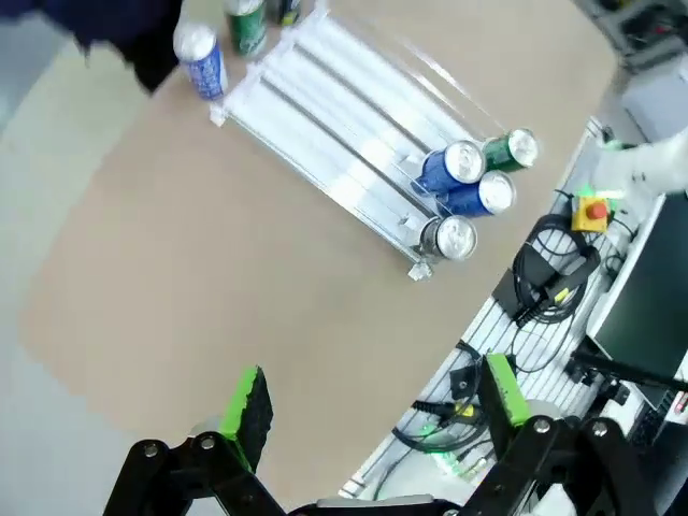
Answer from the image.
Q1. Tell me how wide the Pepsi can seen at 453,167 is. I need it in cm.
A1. roughly 4.6 cm

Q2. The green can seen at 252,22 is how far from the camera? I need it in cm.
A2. roughly 41.0 cm

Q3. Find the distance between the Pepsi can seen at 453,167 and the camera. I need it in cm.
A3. roughly 42.2 cm

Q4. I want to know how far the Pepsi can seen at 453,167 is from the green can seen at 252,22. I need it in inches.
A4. roughly 12.0 in

